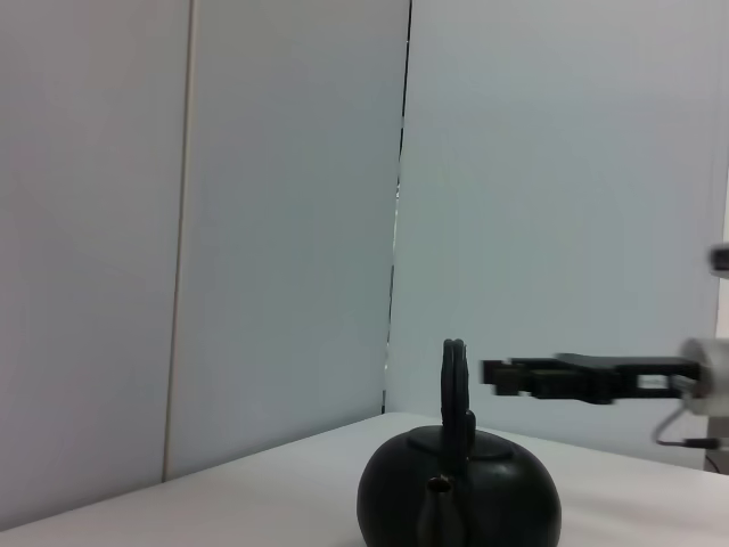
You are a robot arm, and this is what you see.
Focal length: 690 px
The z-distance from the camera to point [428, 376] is 0.94 meters.
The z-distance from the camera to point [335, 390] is 0.86 meters.
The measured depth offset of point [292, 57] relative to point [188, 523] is 0.21 meters.
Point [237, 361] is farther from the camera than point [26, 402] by 0.19 meters.
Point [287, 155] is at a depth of 0.74 meters.
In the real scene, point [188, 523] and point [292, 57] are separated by 0.47 meters, point to point.
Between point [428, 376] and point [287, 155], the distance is 0.38 meters.
